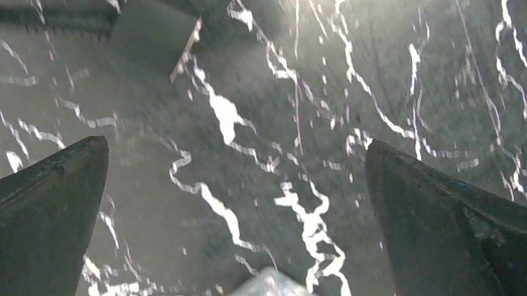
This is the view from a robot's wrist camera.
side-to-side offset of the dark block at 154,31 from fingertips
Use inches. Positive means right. -1.3
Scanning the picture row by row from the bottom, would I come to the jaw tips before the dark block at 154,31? yes
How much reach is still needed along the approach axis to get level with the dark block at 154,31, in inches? 2.2
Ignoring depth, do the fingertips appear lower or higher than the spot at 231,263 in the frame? higher
